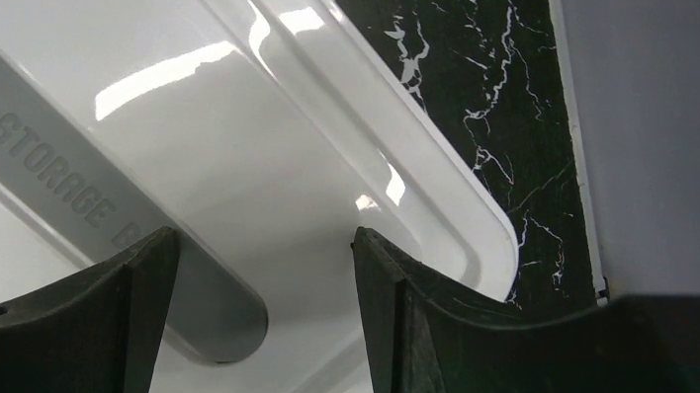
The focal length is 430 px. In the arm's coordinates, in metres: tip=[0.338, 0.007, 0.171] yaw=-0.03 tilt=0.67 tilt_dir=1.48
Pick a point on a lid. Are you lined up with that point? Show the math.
Lid: at (161, 70)
Spot straight below the gripper: (263, 224)
Gap right in the picture ≈ -0.035 m
Gap up in the picture ≈ 0.057 m
Picture right, in the arm's axes = (cos(yaw), sin(yaw)) = (cos(-0.03), sin(-0.03)) = (1.000, -0.030)
Picture up, in the arm's axes = (-sin(yaw), cos(yaw)) = (0.030, 1.000)
Move = gap right × picture right + gap up × picture up = -0.035 × (1.000, -0.030) + 0.057 × (0.030, 1.000) = (-0.033, 0.058) m
New position = tip + move = (0.338, 0.007) + (-0.033, 0.058) = (0.305, 0.065) m
Distance to move = √((-0.033)² + 0.058²) = 0.067 m
Lined up (within 0.02 m)? 0.067 ≥ 0.02, so no
